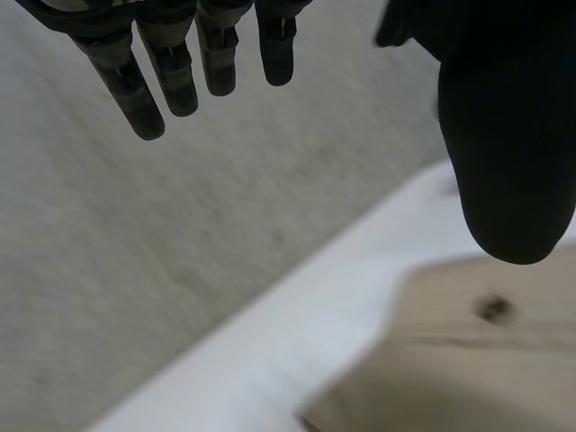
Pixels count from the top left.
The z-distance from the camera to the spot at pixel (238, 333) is 21.2 inches.
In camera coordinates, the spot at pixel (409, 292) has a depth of 14.9 inches.
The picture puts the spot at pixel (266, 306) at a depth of 22.9 inches.
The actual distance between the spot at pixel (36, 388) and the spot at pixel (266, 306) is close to 13.5 inches.
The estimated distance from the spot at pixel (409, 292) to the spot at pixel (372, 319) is 2.0 inches.
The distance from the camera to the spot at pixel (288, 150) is 27.6 inches.
